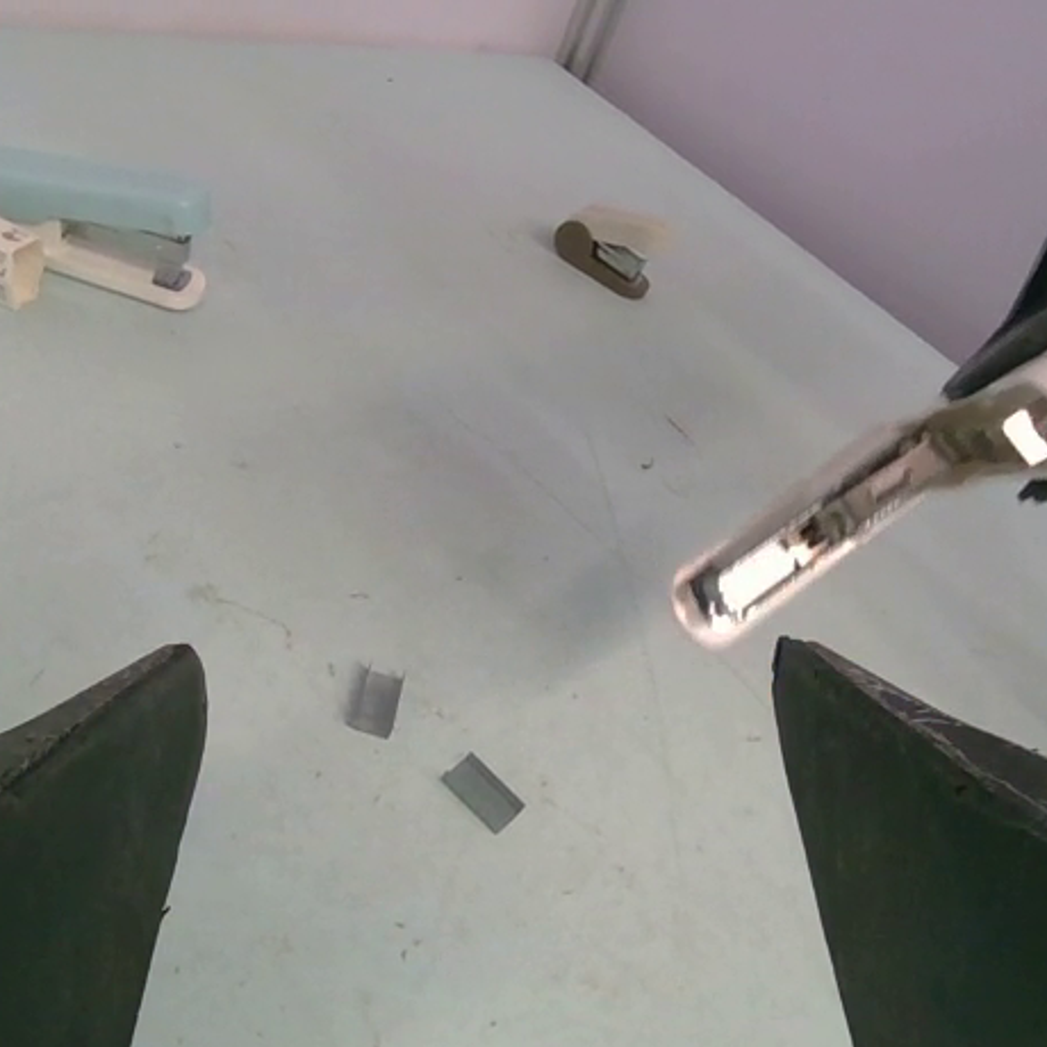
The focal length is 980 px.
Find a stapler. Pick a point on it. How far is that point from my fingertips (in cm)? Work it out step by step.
Where the fingertips would meet: pixel (488, 667), depth ≈ 14.9 cm
Stapler: pixel (114, 217), depth ≈ 41.4 cm
Ahead = object depth − fingertip depth = 41.4 − 14.9 = 26.5 cm
Right of the fingertips ≈ -16.2 cm
Down from the fingertips ≈ -15.9 cm
Straight-line distance = √(ahead² + right² + down²) = √(26.5² + (-16.2)² + (-15.9)²) = 34.9 cm
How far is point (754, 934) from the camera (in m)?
0.33
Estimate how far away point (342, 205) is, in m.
0.57
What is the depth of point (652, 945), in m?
0.31
